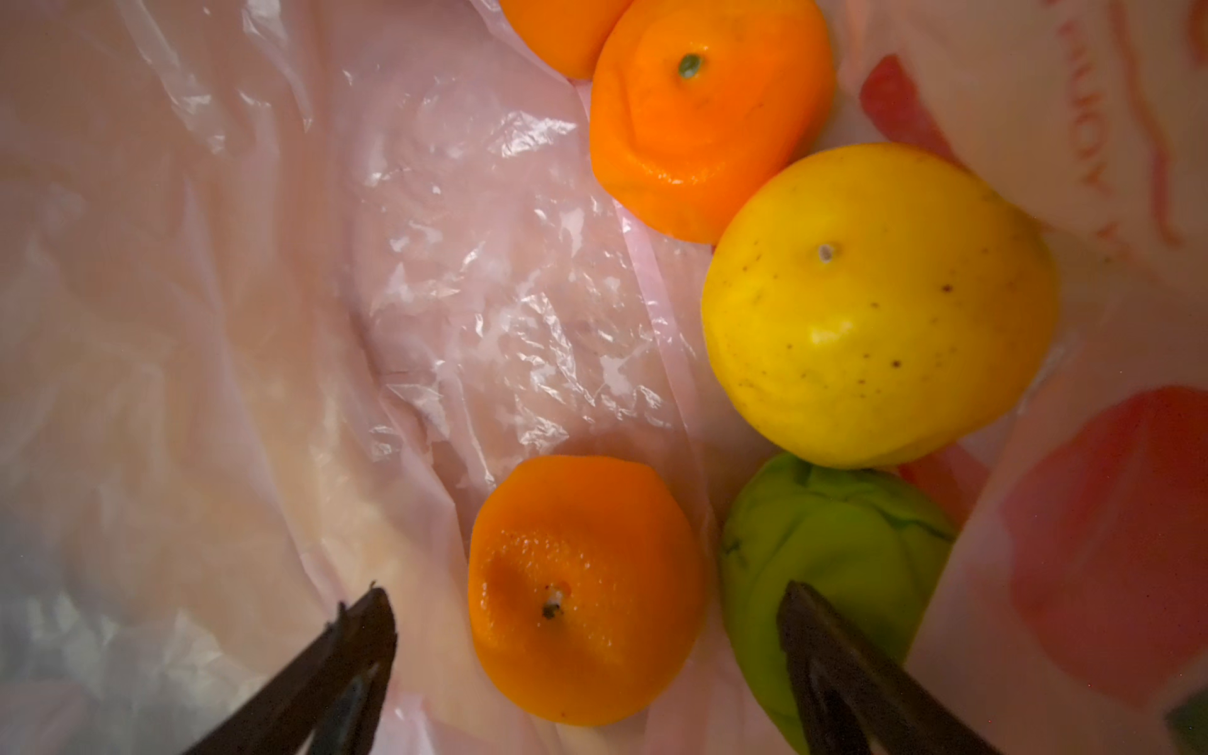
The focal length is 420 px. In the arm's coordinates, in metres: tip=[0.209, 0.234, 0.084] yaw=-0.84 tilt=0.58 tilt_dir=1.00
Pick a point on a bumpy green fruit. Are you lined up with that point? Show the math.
Bumpy green fruit: at (844, 536)
Spot straight below the gripper: (608, 573)
Error right in the picture ≈ 0.059 m
Error up in the picture ≈ 0.014 m
Picture right, in the arm's axes = (cos(yaw), sin(yaw)) = (cos(-0.84), sin(-0.84)) = (0.667, -0.745)
Picture up, in the arm's axes = (-sin(yaw), cos(yaw)) = (0.745, 0.667)
Move = error right × picture right + error up × picture up = 0.059 × (0.667, -0.745) + 0.014 × (0.745, 0.667) = (0.050, -0.035) m
Target = tip + move = (0.209, 0.234) + (0.050, -0.035) = (0.259, 0.199) m
Length of the move = √(0.050² + (-0.035)²) = 0.061 m
Lined up (within 0.02 m)? 0.061 ≥ 0.02, so no
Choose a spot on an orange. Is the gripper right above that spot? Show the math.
Orange: at (583, 589)
Spot straight below the gripper: (608, 573)
Error right in the picture ≈ -0.007 m
Error up in the picture ≈ -0.005 m
Picture right, in the arm's axes = (cos(yaw), sin(yaw)) = (cos(-0.84), sin(-0.84)) = (0.667, -0.745)
Picture up, in the arm's axes = (-sin(yaw), cos(yaw)) = (0.745, 0.667)
Move = error right × picture right + error up × picture up = -0.007 × (0.667, -0.745) + (-0.005) × (0.745, 0.667) = (-0.008, 0.002) m
Target = tip + move = (0.209, 0.234) + (-0.008, 0.002) = (0.201, 0.236) m
Length of the move = √((-0.008)² + 0.002²) = 0.008 m
Lined up (within 0.02 m)? 0.008 < 0.02, so yes
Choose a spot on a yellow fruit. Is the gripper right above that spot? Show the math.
Yellow fruit: at (876, 300)
Spot straight below the gripper: (608, 573)
Error right in the picture ≈ 0.060 m
Error up in the picture ≈ 0.064 m
Picture right, in the arm's axes = (cos(yaw), sin(yaw)) = (cos(-0.84), sin(-0.84)) = (0.667, -0.745)
Picture up, in the arm's axes = (-sin(yaw), cos(yaw)) = (0.745, 0.667)
Move = error right × picture right + error up × picture up = 0.060 × (0.667, -0.745) + 0.064 × (0.745, 0.667) = (0.088, -0.002) m
Target = tip + move = (0.209, 0.234) + (0.088, -0.002) = (0.297, 0.232) m
Length of the move = √(0.088² + (-0.002)²) = 0.088 m
Lined up (within 0.02 m)? 0.088 ≥ 0.02, so no
